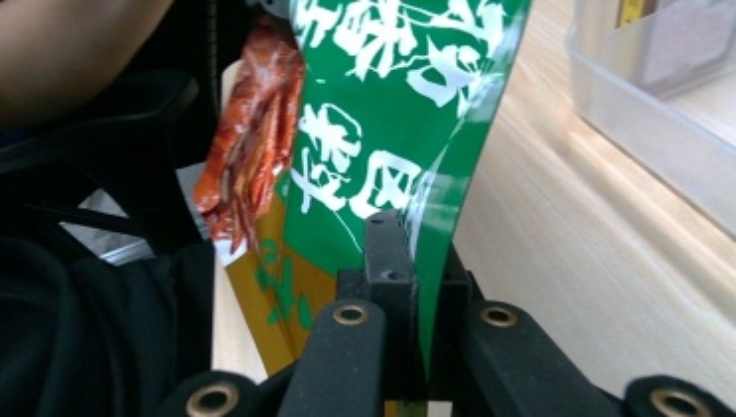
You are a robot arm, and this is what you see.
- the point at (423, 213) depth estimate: 8.1 centimetres
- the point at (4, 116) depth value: 36.7 centimetres
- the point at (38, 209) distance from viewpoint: 119.8 centimetres
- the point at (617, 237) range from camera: 21.8 centimetres
